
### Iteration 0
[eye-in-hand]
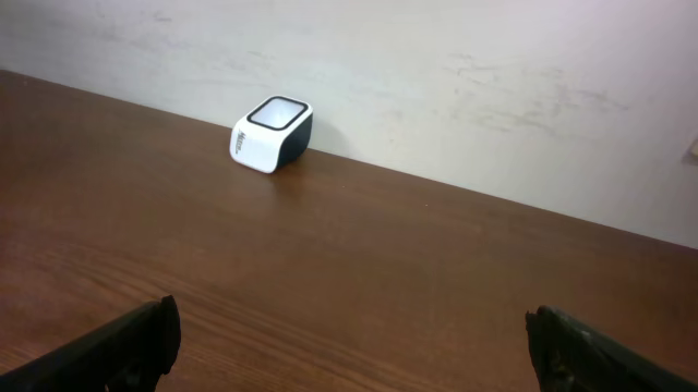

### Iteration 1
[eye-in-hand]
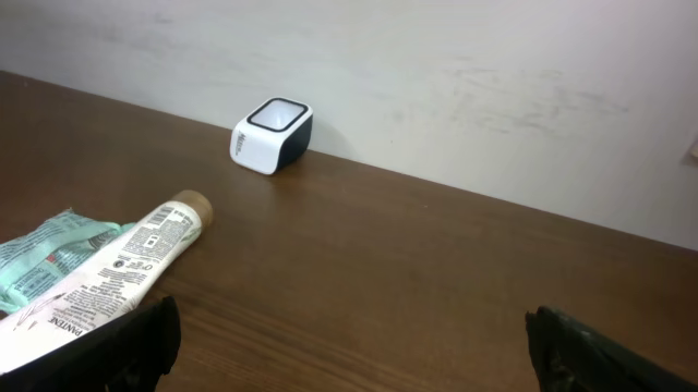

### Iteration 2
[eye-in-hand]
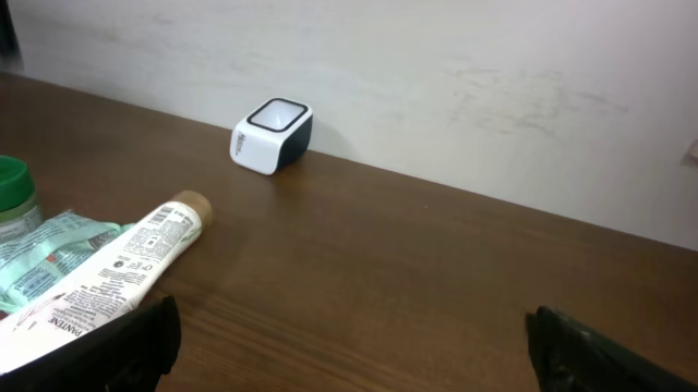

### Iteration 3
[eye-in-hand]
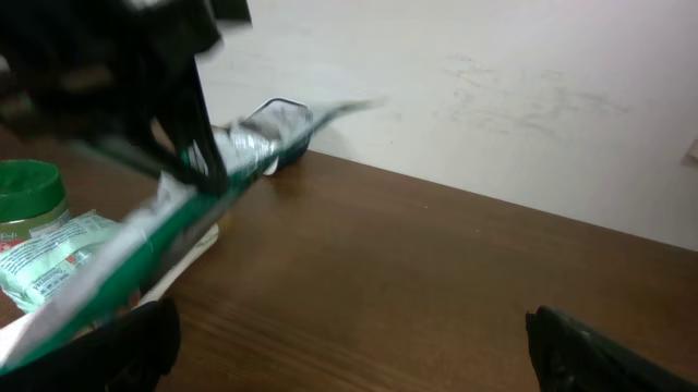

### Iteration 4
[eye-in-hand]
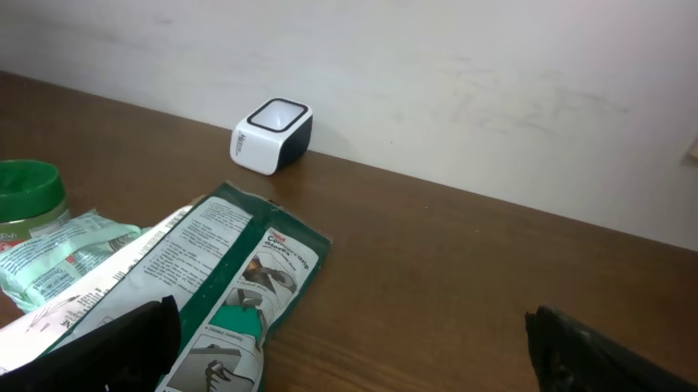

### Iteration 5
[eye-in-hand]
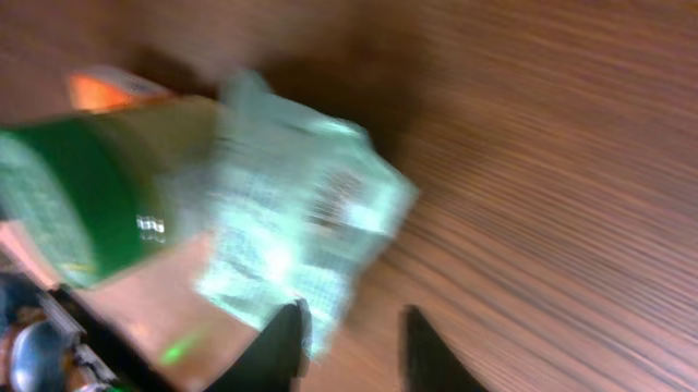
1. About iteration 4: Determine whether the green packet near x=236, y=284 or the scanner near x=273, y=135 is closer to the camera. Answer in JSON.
{"value": "green packet"}
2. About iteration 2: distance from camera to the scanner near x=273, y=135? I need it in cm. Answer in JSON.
{"value_cm": 53.0}
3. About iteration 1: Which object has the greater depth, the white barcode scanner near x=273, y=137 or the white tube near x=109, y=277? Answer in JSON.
{"value": "white barcode scanner"}
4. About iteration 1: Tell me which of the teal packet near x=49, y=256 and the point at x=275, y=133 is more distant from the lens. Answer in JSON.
{"value": "point at x=275, y=133"}
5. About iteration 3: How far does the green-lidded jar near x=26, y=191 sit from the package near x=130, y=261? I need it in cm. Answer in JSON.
{"value_cm": 16.1}
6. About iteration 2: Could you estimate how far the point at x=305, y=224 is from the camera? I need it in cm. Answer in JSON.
{"value_cm": 44.9}
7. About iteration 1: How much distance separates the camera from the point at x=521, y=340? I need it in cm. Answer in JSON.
{"value_cm": 33.6}
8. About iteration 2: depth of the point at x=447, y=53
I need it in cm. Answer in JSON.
{"value_cm": 53.8}
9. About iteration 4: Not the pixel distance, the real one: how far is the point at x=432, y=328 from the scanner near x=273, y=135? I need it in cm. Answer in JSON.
{"value_cm": 34.8}
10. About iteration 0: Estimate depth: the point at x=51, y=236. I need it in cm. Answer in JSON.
{"value_cm": 35.5}
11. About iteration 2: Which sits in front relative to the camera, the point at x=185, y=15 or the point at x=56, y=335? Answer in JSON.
{"value": "point at x=56, y=335"}
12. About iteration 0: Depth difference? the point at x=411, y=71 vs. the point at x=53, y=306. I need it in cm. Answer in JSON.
{"value_cm": 27.7}
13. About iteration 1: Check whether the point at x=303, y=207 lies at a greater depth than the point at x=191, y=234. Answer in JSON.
{"value": true}
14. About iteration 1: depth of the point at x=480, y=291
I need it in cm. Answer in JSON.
{"value_cm": 39.0}
